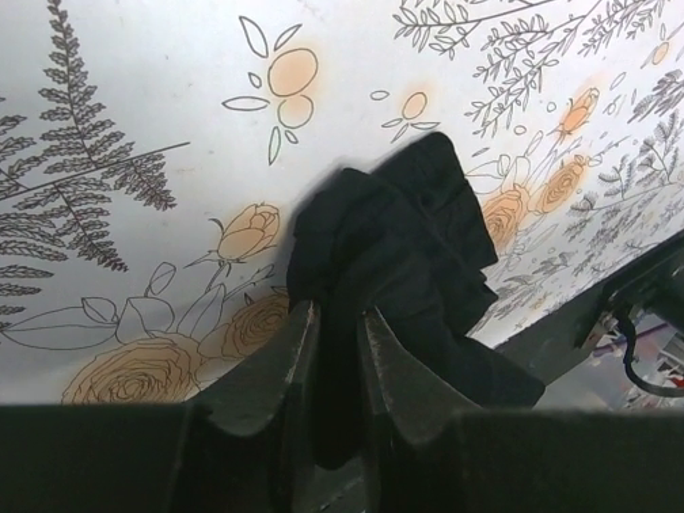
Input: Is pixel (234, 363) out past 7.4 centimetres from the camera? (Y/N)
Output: Y
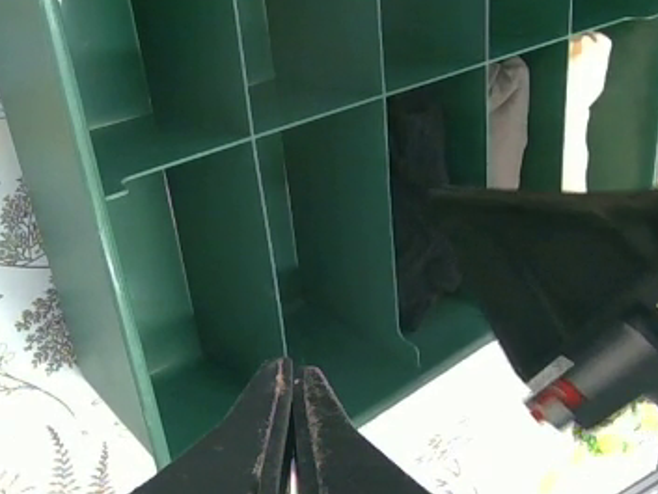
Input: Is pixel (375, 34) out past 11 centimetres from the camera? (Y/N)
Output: Y
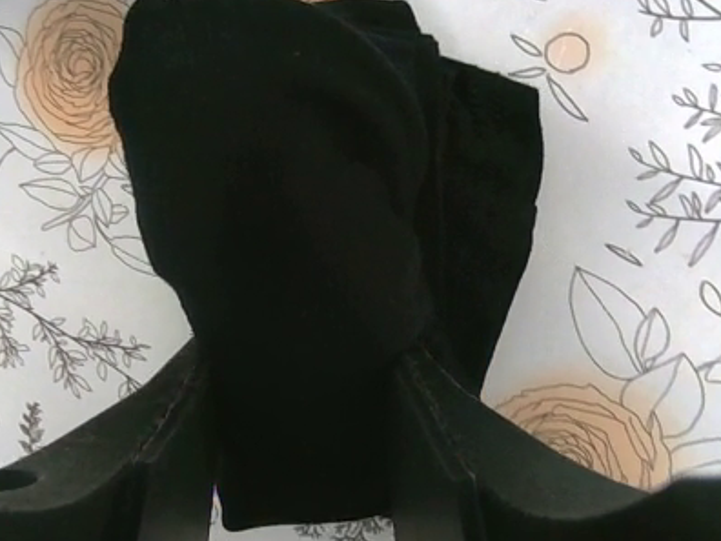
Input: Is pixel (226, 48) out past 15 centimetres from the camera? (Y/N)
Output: N
